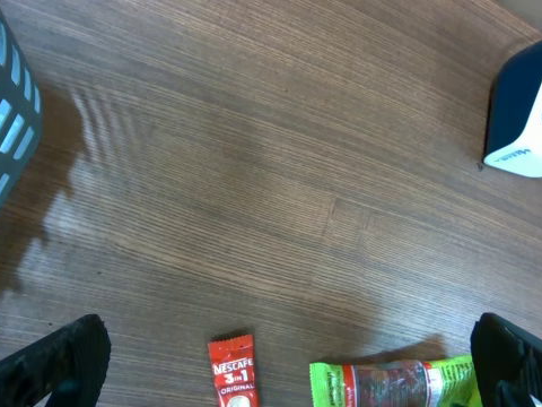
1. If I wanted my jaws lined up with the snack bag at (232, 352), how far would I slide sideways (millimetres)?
About 47mm to the left, I think.
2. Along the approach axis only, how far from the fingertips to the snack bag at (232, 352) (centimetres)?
13.4cm in the pointing direction.
